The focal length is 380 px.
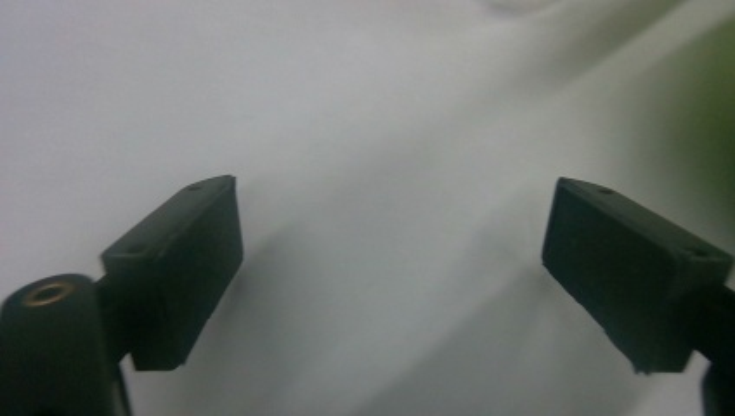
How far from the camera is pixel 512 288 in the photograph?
0.110m

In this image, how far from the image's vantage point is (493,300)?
0.357 feet

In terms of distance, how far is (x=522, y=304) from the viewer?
10.8 cm

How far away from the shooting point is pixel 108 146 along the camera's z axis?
0.413 feet

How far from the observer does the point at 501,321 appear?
4.22 inches

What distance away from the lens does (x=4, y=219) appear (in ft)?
0.395

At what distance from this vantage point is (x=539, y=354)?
0.104 meters
